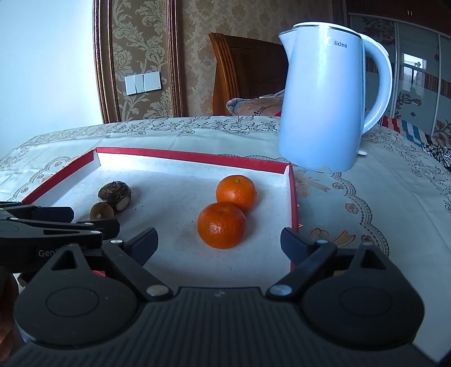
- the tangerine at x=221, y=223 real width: 4.1 cm
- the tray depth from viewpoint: 27.2 cm
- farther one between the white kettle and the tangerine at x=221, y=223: the white kettle
